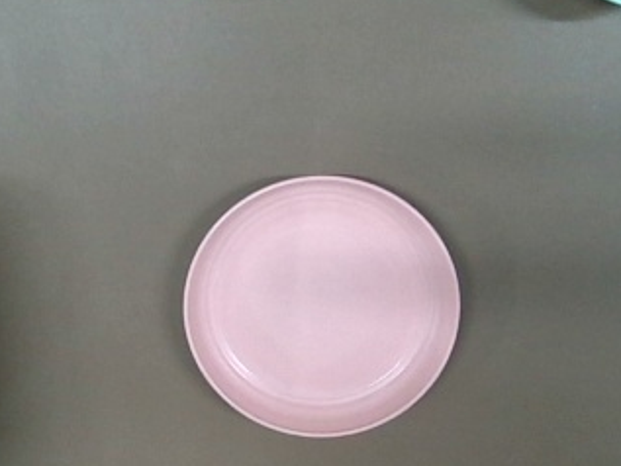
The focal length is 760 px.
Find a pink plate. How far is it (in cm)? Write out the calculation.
Position in the image: (322, 302)
Edge pixels: (183, 307), (459, 307)
Span in the image = 459 - 183 = 276 px
True span: about 20.0 cm
Depth = focal length * true span / span in the image = 760 * 20.0 / 276 = 55.1 cm
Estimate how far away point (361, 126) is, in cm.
53.9
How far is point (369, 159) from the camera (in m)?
0.545
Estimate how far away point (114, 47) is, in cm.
53.5
